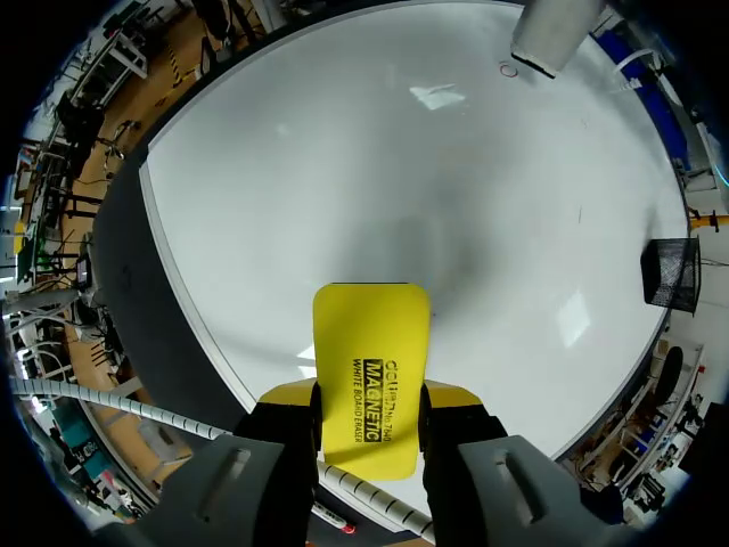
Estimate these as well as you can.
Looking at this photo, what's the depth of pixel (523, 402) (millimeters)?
166
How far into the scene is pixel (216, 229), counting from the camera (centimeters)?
15.7
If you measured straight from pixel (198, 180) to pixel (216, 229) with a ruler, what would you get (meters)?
0.053
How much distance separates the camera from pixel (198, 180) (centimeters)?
15.4
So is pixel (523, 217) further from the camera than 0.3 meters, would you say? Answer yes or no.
No.
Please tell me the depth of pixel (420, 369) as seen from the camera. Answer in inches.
3.7
